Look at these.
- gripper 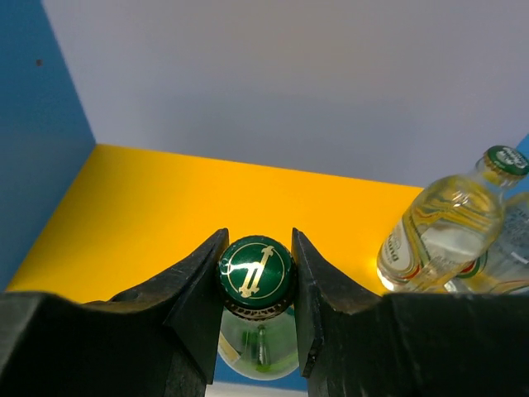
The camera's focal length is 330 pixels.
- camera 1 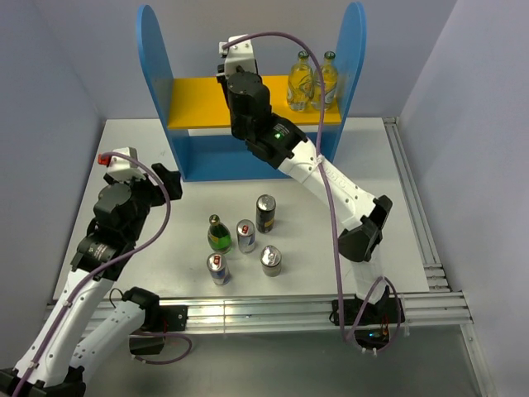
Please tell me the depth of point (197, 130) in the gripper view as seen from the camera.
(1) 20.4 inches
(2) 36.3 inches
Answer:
1
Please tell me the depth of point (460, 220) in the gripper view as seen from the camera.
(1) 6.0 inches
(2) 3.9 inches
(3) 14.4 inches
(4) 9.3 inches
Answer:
4
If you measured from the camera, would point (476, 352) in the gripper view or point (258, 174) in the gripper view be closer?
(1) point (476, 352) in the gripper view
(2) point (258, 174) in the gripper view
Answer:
1
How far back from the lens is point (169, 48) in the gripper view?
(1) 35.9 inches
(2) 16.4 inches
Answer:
2
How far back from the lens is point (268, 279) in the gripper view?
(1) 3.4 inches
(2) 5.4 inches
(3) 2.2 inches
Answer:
1
